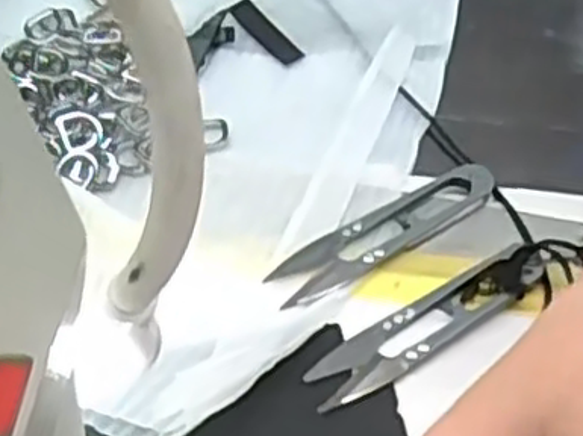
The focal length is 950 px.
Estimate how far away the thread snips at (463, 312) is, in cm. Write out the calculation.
Opposite edges: (305, 382), (540, 242)
True size: about 10.0 cm
Apparent size = sqrt((540 - 305)^2 + (382 - 242)^2) = 274 px
Depth = focal length * true size / apparent size = 950 * 10.0 / 274 = 34.7 cm
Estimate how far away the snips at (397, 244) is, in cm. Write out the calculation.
Opposite edges: (266, 282), (483, 166)
True size: about 9.8 cm
Apparent size = sqrt((483 - 266)^2 + (282 - 166)^2) = 246 px
Depth = focal length * true size / apparent size = 950 * 9.8 / 246 = 37.8 cm
